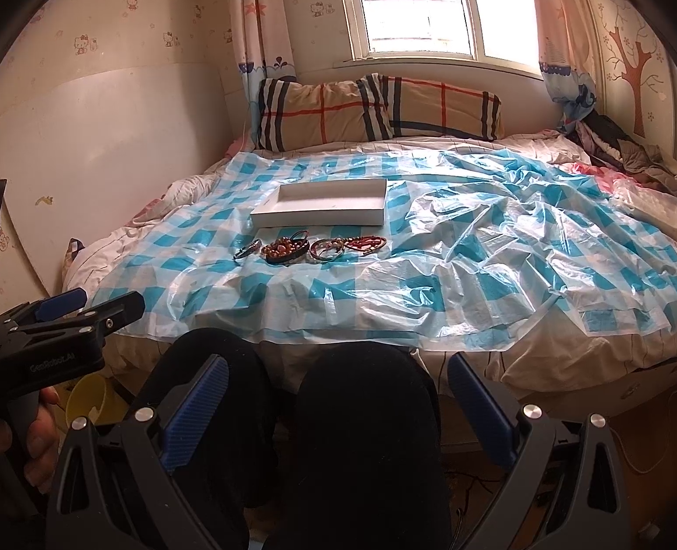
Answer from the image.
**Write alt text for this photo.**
A white open box and a row of bracelet-like items on a checked cover over a bed, seen from behind two-fingered grippers.

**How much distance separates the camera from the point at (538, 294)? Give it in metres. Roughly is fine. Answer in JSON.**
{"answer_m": 0.26}

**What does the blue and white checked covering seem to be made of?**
It seems to be made of thin, shiny plastic.

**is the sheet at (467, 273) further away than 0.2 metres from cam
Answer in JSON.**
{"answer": true}

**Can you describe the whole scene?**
Someone in dark trousers sits facing a bed by a window, with black and blue grippers in the foreground. A shiny checked cover is spread over the bed, with an open white box and a few bracelet-like items on it. Two plaid pillows rest at the far end, and the walls have cartoon and tree decorations.

